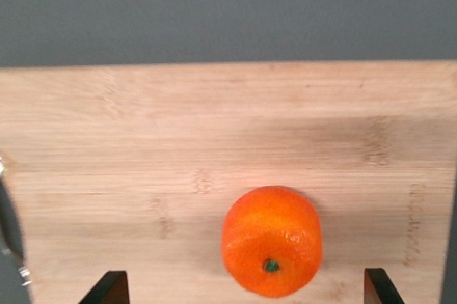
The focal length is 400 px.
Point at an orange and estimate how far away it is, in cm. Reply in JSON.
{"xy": [272, 241], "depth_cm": 24.6}
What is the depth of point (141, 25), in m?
0.273
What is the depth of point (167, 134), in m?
0.282
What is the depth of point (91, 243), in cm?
31.0
